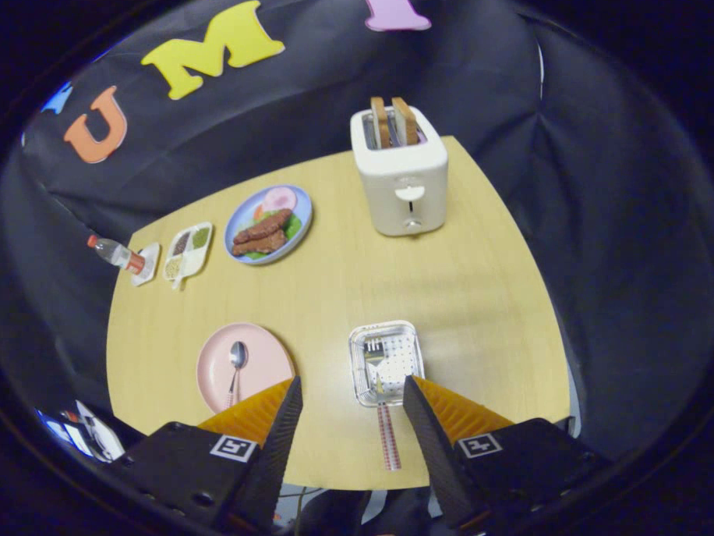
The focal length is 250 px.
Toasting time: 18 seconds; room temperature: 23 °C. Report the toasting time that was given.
The toasting time is 18 seconds.
Answer this for the image: the pink plate near <251, 368> closer to the camera than the toaster near <401, 175>? True or false?
false
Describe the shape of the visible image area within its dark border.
Wide oval with dark corners
I wonder if the tabletop near <330, 300> is further away from the camera than the point at <517, 394>. True or false?
true
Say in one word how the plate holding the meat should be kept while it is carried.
Level
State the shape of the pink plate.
Round
